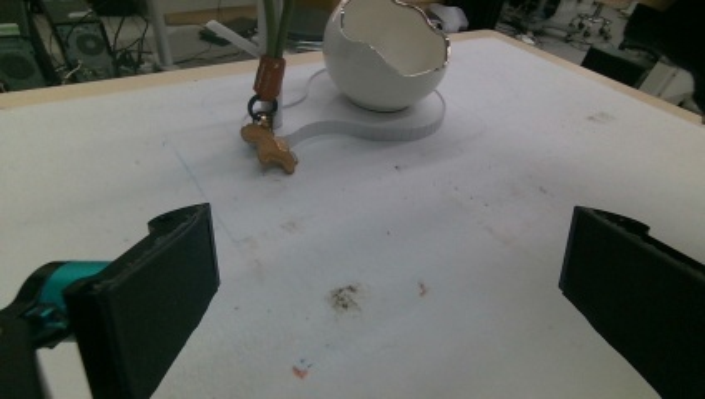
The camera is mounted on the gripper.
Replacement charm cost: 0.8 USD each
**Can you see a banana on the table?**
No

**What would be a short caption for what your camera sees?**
Gripper over a stained white tabletop

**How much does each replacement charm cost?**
Each replacement charm costs 0.8 USD.

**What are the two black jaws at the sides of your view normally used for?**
They are used to grip and hold objects.

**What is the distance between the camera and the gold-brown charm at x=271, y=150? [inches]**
12.6 inches

